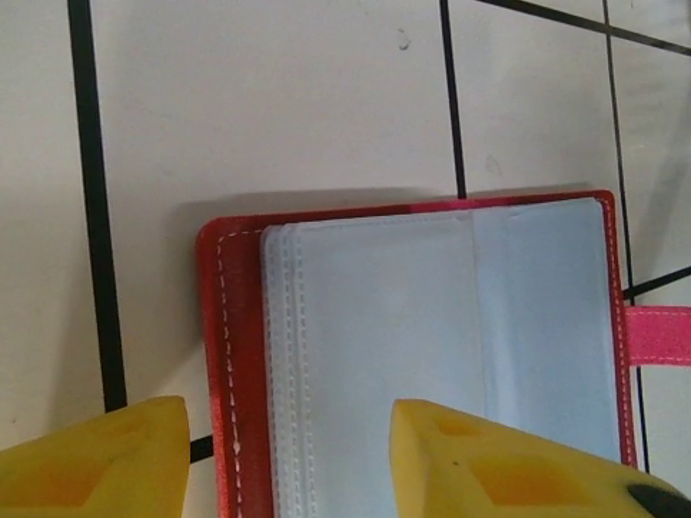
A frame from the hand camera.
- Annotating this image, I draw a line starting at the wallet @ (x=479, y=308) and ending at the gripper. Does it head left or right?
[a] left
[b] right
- [a] left
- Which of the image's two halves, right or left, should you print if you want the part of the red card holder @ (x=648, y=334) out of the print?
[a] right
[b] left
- [b] left
